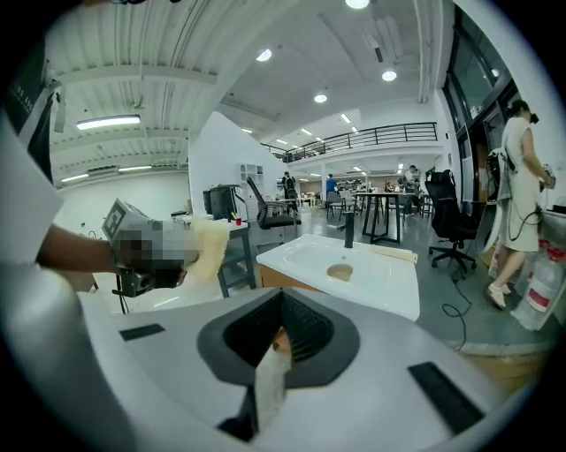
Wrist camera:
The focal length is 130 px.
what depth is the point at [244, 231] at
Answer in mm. Around 1345 mm.
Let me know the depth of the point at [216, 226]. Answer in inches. 7.2 in from the camera.
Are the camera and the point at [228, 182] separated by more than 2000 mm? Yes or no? Yes
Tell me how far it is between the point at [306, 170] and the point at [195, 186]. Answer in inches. About 211.9 in.
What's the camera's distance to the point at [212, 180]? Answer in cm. It's 307.1 cm away.
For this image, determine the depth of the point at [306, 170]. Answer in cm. 660.6 cm.
